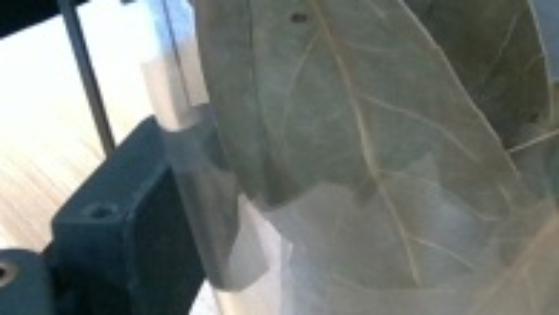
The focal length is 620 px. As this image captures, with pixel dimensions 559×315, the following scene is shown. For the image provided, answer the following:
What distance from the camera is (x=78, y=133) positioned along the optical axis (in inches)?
18.42

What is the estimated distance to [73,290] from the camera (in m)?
0.073

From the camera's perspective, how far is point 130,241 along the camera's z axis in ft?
0.237

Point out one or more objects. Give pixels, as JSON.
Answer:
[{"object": "bay-leaf jar", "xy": [391, 118]}]

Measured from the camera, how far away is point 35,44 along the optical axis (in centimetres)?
126.7

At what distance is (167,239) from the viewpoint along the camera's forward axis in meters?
0.082

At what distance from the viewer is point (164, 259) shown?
3.18 inches
